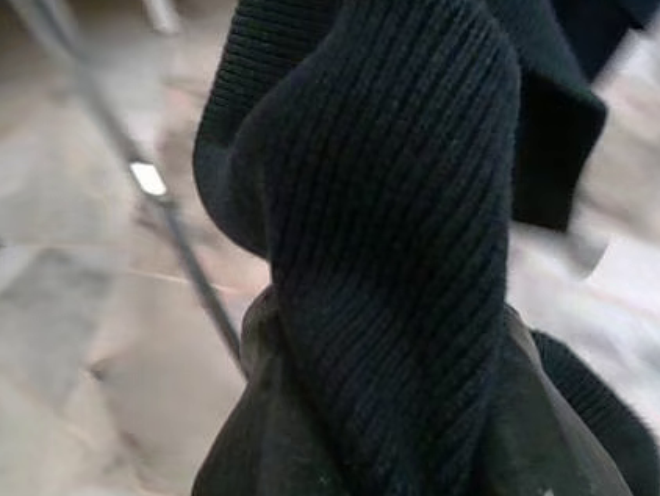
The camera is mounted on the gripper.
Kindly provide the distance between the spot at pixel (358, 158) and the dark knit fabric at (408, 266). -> around 1.1 cm
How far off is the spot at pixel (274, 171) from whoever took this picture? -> around 6.3 cm
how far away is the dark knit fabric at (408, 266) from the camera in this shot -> around 5.9 cm
